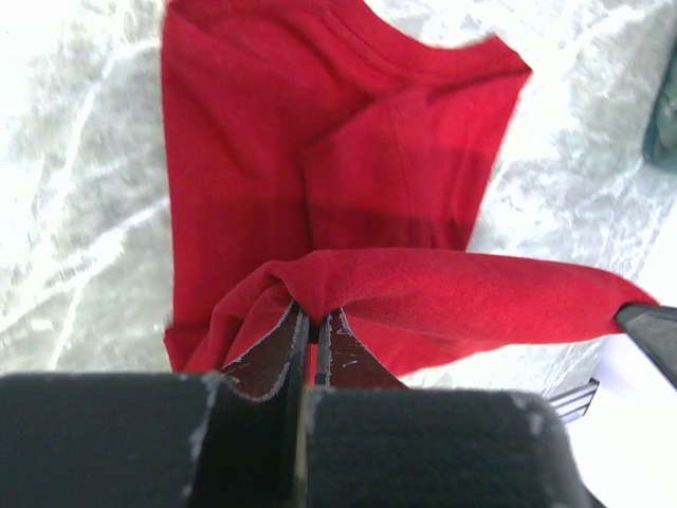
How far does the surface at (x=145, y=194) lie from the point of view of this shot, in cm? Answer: 21.7 cm.
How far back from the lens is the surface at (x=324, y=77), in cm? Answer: 23.8 cm.
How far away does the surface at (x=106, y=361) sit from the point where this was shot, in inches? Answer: 9.5 in.
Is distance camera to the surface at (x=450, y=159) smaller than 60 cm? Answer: Yes.
